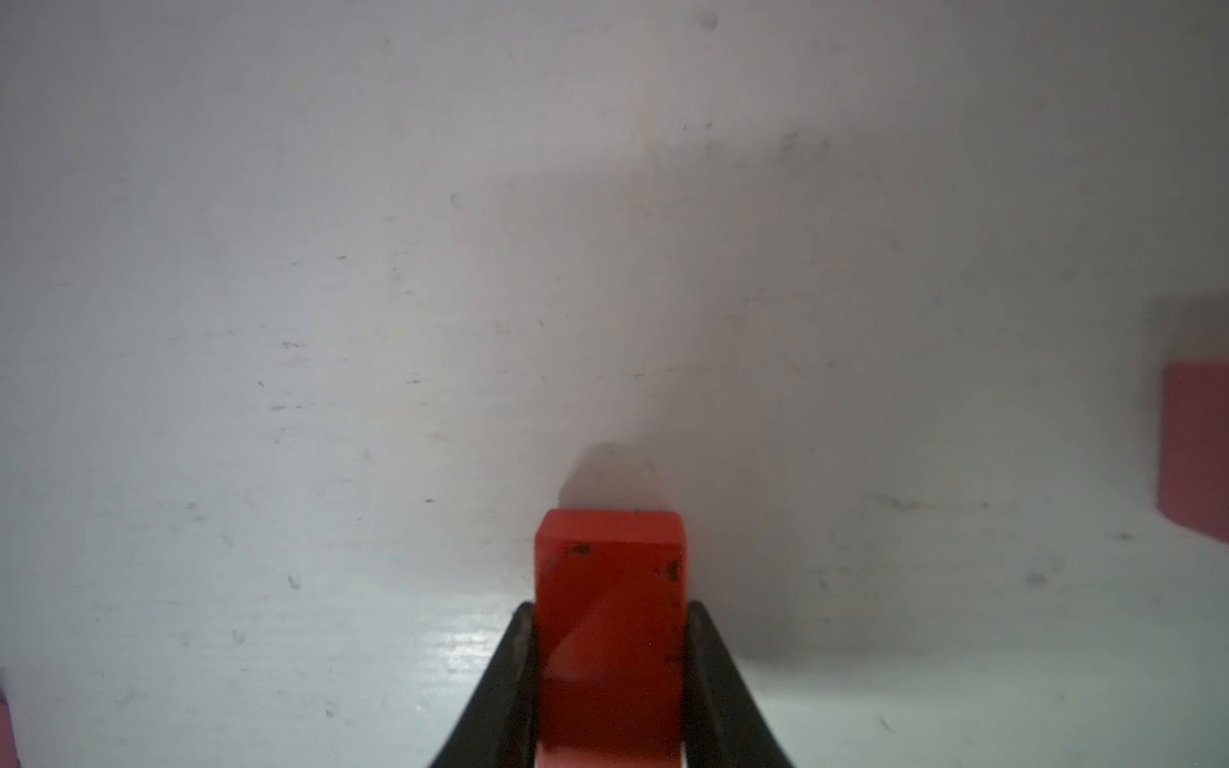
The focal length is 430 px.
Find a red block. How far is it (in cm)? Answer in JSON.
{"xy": [608, 558], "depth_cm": 8.1}
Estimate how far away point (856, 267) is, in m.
0.086
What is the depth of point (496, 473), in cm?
9.9
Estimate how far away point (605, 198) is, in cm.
9.1
